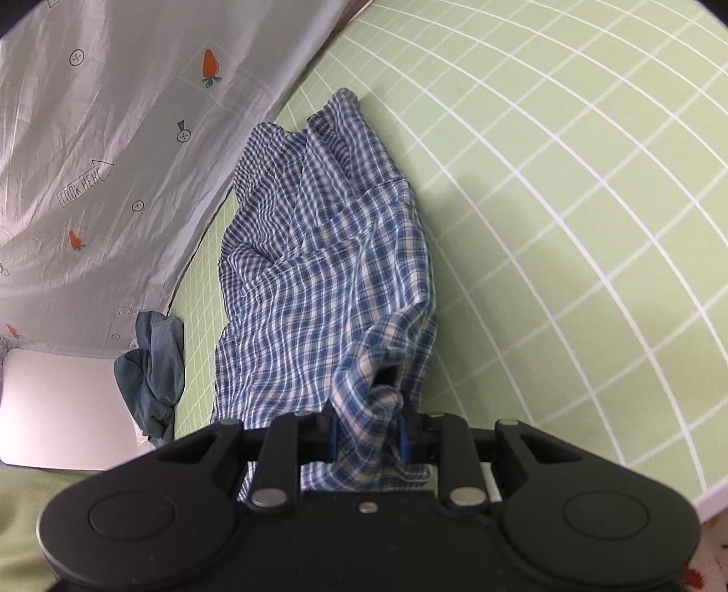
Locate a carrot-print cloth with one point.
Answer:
(91, 137)

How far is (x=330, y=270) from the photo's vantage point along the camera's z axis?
25.1 cm

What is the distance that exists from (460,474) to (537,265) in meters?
0.151

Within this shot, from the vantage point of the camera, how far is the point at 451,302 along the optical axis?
0.714 feet

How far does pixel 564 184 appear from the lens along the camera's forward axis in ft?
0.557

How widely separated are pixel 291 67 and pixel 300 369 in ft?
1.622

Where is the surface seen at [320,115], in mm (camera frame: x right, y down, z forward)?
(-58, -223, 327)

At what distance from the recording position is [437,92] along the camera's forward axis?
0.252 metres

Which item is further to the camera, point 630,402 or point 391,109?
point 391,109

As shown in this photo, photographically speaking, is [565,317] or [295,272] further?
[295,272]

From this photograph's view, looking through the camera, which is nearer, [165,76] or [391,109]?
[391,109]

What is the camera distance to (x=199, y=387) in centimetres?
53.2

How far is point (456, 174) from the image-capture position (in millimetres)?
227

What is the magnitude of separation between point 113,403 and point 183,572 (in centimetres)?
107.4

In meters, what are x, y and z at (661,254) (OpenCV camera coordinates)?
(0.151, -0.032, 0.127)

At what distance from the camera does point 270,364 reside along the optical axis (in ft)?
0.904

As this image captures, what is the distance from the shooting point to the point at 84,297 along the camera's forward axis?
664 mm

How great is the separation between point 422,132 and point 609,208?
16.9 centimetres
